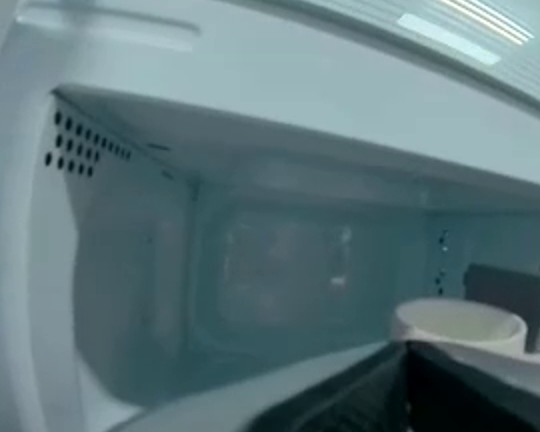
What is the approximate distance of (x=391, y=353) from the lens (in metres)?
0.091

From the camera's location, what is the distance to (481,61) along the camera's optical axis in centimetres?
46.2

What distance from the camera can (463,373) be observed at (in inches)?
2.59

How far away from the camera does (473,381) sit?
6.1 centimetres

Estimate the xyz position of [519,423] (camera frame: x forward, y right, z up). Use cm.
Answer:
(4.3, 4.8, -4.8)

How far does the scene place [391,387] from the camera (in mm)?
86

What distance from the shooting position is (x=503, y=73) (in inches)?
18.40

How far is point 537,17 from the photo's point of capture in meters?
0.480

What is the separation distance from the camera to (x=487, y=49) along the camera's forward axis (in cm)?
46.3

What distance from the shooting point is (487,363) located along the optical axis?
6.6 centimetres
